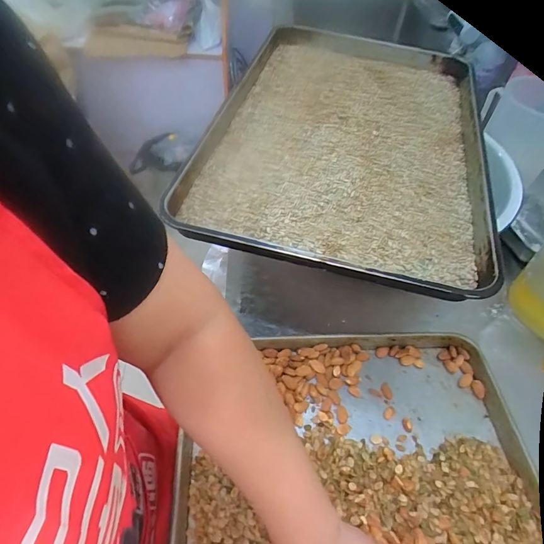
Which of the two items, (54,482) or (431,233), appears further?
(431,233)

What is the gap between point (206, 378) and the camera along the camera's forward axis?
278 millimetres

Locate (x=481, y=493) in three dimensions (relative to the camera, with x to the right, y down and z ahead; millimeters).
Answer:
(238, 251, 426)

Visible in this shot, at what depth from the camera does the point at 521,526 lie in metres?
0.41

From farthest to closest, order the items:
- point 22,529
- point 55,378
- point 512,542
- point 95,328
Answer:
point 512,542 → point 95,328 → point 55,378 → point 22,529

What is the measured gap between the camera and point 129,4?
64.95 inches

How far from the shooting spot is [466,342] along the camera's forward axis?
0.53 metres

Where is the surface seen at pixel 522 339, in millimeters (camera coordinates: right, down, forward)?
(382, 103, 573)

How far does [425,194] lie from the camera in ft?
1.76

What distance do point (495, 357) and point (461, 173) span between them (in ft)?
0.94

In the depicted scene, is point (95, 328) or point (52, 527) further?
point (95, 328)

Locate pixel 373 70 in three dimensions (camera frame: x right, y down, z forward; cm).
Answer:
(20.2, -39.9, 74.4)

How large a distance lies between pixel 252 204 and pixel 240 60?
145.1 cm

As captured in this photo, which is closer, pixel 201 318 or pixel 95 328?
pixel 95 328

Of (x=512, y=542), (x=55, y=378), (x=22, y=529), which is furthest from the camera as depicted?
(x=512, y=542)

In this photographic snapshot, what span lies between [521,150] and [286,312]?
1.855 ft

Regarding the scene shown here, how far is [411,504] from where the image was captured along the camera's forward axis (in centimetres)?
41.5

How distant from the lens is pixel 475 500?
42.1 centimetres

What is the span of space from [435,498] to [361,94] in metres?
0.64

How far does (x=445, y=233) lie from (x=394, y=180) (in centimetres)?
11.6

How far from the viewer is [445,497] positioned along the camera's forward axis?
16.66 inches

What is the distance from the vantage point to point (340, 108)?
2.140 ft

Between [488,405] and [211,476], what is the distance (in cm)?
36.2
